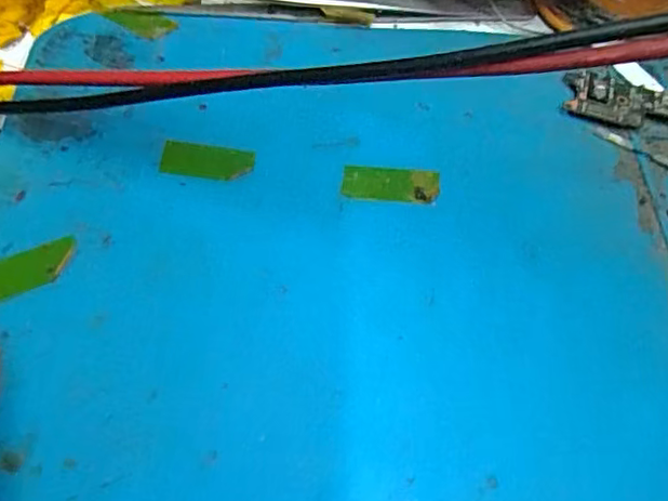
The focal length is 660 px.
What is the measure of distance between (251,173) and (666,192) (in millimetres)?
106

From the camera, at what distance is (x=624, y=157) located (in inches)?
6.90

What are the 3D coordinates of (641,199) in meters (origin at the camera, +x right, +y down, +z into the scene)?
(0.078, -0.014, 0.169)

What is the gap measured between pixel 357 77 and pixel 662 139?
0.10 m

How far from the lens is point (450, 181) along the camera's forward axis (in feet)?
0.54

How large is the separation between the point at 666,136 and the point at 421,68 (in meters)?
0.09

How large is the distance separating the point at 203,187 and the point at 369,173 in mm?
41

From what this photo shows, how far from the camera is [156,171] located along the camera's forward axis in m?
0.16

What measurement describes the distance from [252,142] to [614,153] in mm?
96

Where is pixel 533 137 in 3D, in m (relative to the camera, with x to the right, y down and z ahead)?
(0.053, -0.030, 0.175)

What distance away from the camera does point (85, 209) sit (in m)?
0.15

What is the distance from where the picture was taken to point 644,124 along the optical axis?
18.0 centimetres

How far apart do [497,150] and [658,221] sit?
0.04m

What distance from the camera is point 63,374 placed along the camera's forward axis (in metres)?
0.13

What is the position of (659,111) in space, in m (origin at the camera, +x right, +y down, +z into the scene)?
(0.089, -0.039, 0.181)

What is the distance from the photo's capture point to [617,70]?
7.19 inches

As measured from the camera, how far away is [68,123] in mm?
163

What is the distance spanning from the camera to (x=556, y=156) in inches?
6.81

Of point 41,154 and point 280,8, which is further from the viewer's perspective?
point 280,8
